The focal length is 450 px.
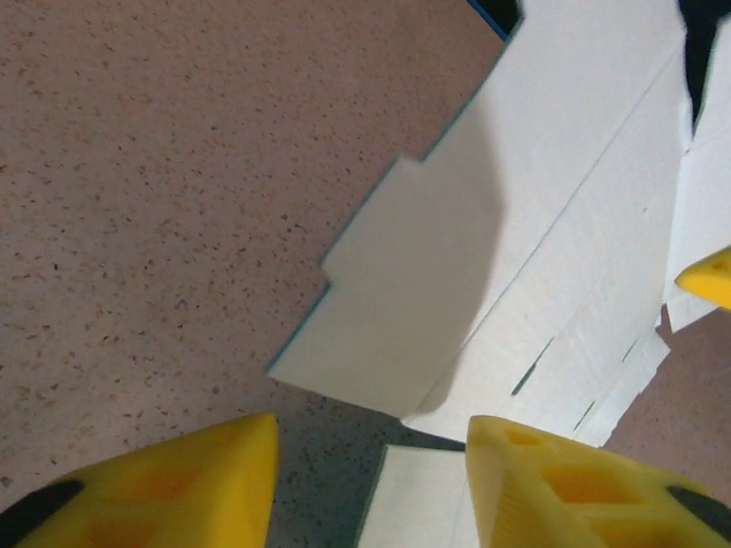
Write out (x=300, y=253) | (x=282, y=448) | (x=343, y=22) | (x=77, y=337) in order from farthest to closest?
(x=343, y=22) → (x=300, y=253) → (x=282, y=448) → (x=77, y=337)

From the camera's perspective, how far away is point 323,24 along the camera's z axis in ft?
1.277

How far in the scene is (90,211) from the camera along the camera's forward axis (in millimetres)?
208

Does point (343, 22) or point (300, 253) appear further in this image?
point (343, 22)

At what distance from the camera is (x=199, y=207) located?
0.240 metres

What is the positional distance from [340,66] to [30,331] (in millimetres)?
301

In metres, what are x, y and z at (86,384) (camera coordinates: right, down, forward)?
(-0.110, 0.044, 0.176)

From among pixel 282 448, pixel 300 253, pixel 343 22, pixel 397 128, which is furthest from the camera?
pixel 343 22

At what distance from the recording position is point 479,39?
0.563 metres

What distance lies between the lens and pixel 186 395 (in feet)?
0.633

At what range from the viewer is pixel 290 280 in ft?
0.814

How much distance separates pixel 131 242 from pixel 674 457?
42.5cm

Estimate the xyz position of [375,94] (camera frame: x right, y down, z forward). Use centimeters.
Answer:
(0.8, -15.2, 38.0)

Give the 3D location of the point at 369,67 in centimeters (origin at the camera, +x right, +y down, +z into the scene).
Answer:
(0.4, -18.4, 39.6)

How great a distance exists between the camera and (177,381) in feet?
0.635

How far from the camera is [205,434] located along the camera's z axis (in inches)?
3.17

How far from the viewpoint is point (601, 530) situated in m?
0.057

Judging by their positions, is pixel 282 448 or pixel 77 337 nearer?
pixel 77 337

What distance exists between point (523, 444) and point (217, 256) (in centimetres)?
19.0

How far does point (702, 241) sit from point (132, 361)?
244mm

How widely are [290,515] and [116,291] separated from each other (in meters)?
0.124

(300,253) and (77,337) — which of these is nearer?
(77,337)

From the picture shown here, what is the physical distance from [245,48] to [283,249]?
0.543 ft
